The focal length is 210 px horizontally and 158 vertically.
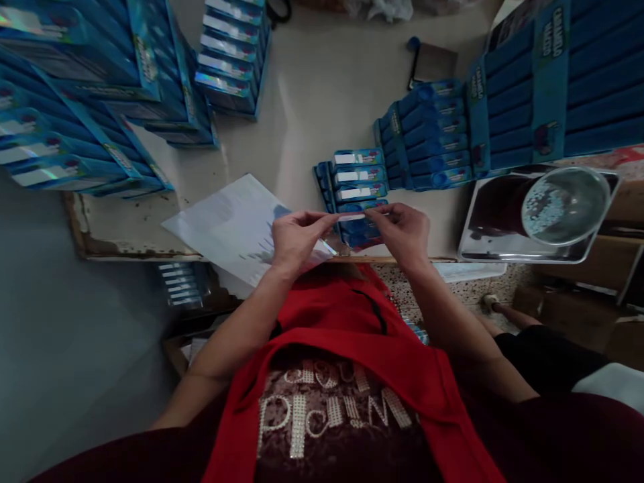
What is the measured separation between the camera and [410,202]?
644 mm

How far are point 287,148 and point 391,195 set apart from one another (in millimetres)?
362

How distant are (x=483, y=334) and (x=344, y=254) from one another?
377mm

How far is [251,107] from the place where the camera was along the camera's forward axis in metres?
0.412

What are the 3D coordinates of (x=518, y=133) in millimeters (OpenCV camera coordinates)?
(275, -200, 265)

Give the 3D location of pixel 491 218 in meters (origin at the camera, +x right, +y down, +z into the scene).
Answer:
(0.547, -0.096, 0.624)

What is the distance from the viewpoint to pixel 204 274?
0.869 m

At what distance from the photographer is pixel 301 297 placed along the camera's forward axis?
0.560 m

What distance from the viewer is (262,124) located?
0.473 meters

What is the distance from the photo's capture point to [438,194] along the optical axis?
0.590 m

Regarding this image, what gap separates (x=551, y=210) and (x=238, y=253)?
0.979 m

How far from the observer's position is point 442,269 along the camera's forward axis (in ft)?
4.126

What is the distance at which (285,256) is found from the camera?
0.970 feet

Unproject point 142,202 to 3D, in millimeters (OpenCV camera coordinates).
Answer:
(-392, -115, 503)

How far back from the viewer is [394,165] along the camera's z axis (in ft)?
1.509
